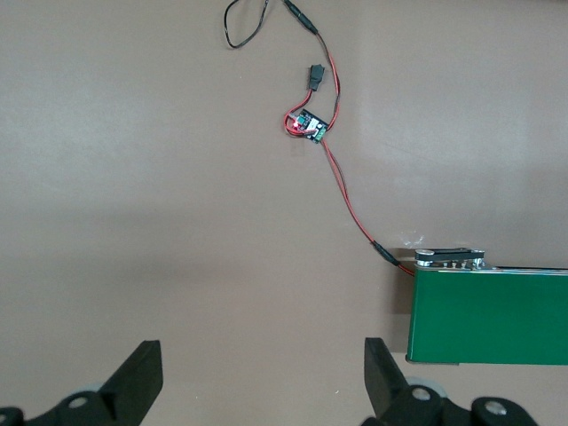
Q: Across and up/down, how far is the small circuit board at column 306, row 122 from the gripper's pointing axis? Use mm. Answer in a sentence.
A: Move the gripper 41 millimeters to the right and 178 millimeters up.
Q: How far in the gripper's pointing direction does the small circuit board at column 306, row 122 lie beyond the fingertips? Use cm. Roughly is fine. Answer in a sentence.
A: The fingertips would come level with the small circuit board at column 306, row 122 after a forward move of 40 centimeters.
